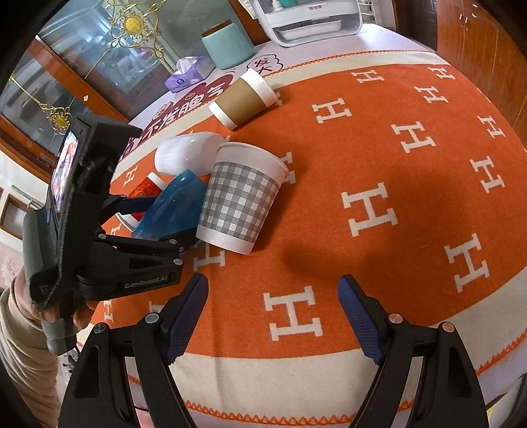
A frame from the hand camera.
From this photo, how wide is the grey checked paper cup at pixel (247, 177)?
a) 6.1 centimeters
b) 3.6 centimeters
a
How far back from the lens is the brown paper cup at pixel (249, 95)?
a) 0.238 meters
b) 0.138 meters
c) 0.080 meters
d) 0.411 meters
a
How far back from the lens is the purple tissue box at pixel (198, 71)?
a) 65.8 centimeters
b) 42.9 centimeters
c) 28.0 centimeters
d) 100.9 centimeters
b
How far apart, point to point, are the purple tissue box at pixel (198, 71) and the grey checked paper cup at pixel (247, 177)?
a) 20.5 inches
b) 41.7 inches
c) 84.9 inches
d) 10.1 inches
a
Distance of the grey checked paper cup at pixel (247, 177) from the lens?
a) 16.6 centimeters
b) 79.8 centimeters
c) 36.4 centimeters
a
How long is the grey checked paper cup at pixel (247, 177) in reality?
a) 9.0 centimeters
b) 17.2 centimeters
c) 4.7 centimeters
a
